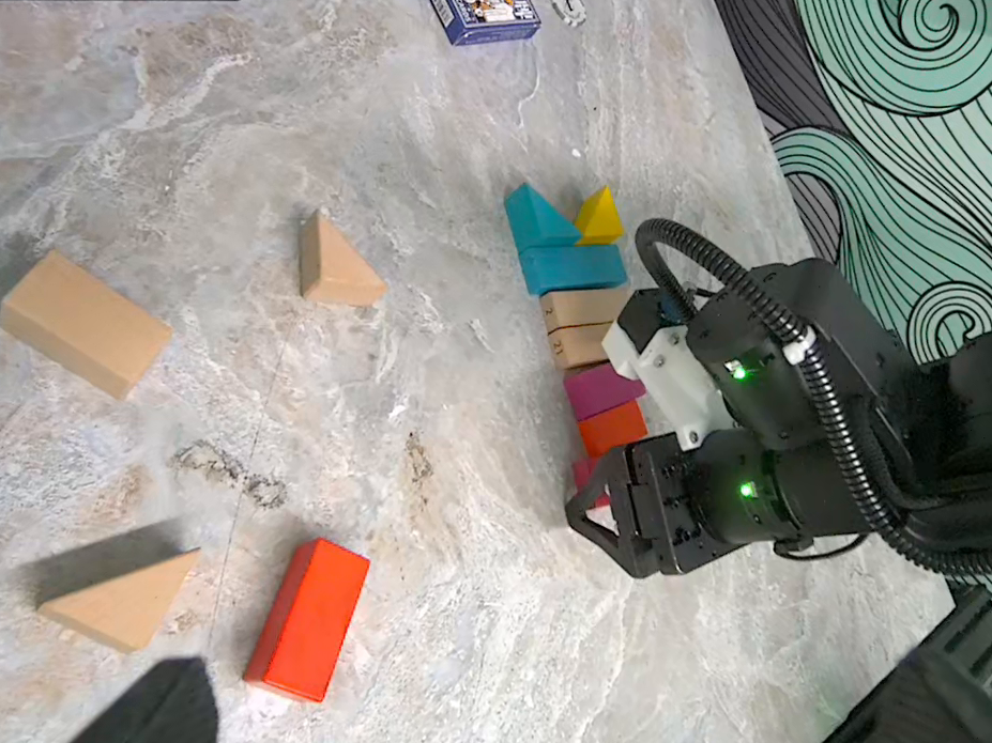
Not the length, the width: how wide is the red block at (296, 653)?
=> 0.03m
